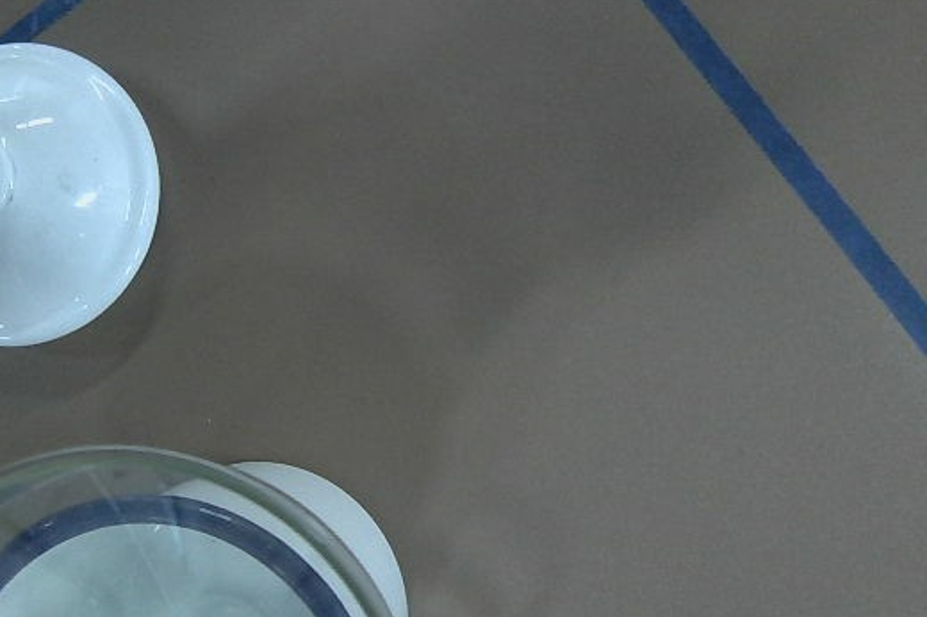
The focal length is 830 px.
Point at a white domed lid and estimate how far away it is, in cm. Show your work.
Position in the image: (18, 193)
Edge pixels: (16, 43), (16, 345)
Size in pixels = 345 − 43 = 302 px
Real size ≈ 10.4 cm
Distance from the camera = focal length × real size ÷ size in pixels = 830 × 10.4 ÷ 302 = 28.6 cm
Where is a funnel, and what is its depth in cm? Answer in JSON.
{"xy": [116, 585], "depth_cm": 19.3}
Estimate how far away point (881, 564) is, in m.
0.248
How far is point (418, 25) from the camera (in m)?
0.281
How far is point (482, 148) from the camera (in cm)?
27.5
